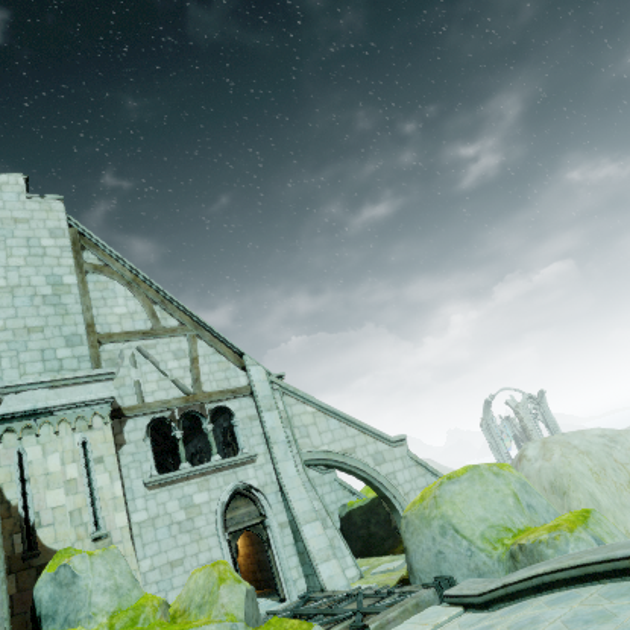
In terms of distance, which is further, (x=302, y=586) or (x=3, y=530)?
(x=302, y=586)

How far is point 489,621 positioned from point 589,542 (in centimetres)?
293

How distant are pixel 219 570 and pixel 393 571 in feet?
24.9

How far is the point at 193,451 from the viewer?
70.7 ft

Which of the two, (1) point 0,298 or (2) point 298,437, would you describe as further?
(2) point 298,437

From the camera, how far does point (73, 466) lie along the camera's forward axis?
37.1 feet

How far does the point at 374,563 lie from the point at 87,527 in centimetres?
977

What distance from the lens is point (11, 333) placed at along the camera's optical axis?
40.2ft

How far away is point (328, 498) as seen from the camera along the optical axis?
2086 centimetres

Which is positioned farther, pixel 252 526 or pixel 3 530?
pixel 252 526

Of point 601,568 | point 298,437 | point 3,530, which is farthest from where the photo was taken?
point 298,437

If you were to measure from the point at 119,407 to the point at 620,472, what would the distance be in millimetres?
39547

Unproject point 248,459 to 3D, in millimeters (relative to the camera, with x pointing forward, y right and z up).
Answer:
(14585, -2100, -4413)

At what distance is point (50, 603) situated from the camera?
8356 millimetres

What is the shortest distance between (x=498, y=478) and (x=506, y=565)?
1890 mm

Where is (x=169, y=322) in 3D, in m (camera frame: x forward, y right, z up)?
(15.48, -4.83, -0.29)

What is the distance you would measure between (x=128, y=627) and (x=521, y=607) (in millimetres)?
6102

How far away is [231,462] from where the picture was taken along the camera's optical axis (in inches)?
562

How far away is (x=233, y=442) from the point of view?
64.9 ft

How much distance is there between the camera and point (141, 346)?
14616mm

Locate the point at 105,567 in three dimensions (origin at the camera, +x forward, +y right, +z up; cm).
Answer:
(836, -378, -453)

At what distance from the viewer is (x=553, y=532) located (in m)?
9.36

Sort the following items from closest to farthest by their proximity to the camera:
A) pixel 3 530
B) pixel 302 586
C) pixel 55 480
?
pixel 3 530 < pixel 55 480 < pixel 302 586
